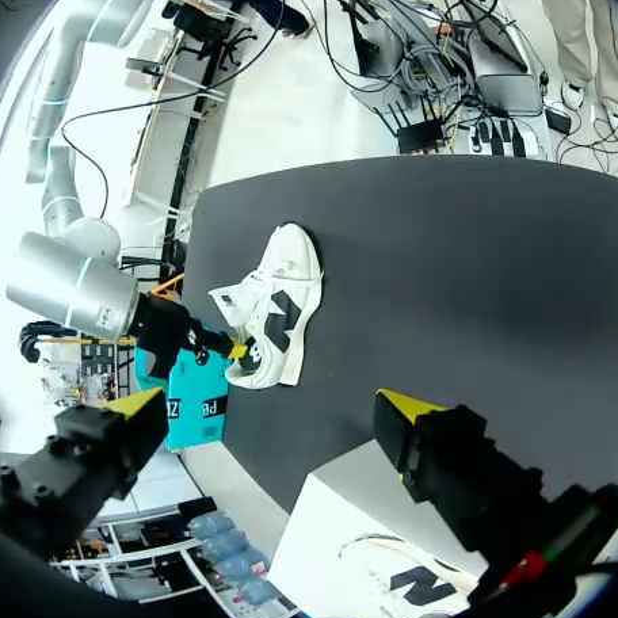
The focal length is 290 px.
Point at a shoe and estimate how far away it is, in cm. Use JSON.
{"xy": [270, 306], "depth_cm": 44.6}
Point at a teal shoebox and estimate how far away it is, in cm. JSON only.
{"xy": [195, 389], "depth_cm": 62.5}
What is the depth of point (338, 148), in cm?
140.3
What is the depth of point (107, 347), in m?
2.65
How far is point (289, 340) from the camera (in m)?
0.47
